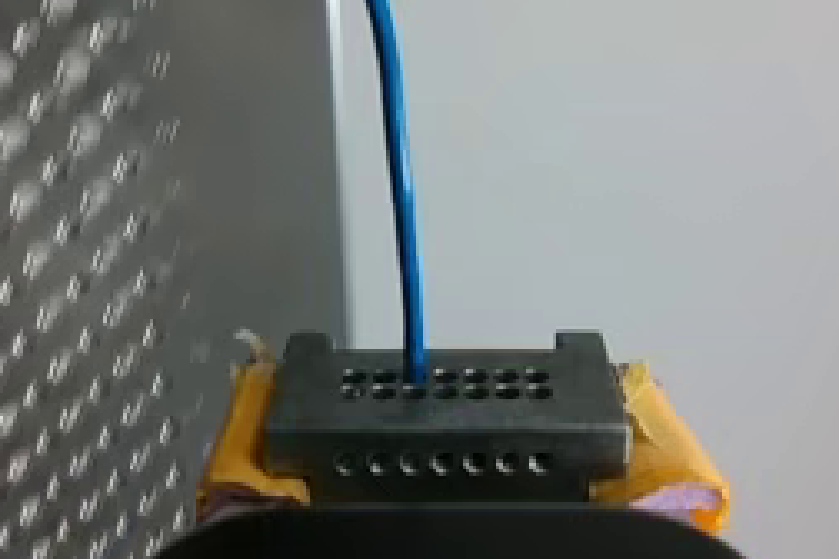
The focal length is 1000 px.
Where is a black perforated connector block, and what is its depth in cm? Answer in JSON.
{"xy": [507, 430], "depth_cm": 11.0}
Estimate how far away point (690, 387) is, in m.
1.217
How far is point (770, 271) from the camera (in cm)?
115.5
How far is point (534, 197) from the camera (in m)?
0.961
